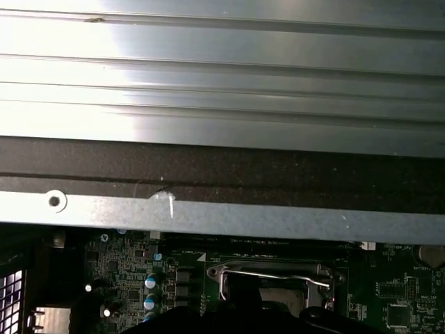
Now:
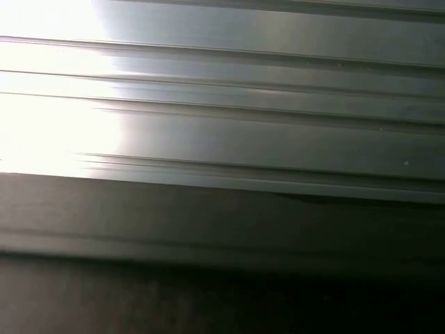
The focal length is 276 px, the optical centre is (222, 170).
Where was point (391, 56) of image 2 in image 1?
[380, 66]
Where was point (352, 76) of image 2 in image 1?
[348, 83]
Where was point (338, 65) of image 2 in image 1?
[337, 74]
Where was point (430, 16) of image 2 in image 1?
[409, 33]
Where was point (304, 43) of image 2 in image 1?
[309, 57]
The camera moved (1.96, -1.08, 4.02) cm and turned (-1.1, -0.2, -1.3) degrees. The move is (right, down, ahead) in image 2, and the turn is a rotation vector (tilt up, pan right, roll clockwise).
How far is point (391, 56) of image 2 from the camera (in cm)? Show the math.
In image 1: (380, 66)
Lens distortion: small
Without the rotation = (380, 66) rotated by (1.1, 0.2, 1.3) degrees = (385, 63)
Shift in y = 63 - 56 = 7 px, too small to triangulate
Depth by eye ≈ 19.1 cm
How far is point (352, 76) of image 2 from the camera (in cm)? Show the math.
In image 1: (348, 83)
Lens distortion: small
Without the rotation = (348, 83) rotated by (1.1, 0.2, 1.3) degrees = (352, 80)
Shift in y = 80 - 76 = 4 px, too small to triangulate
Depth by eye ≈ 19.5 cm
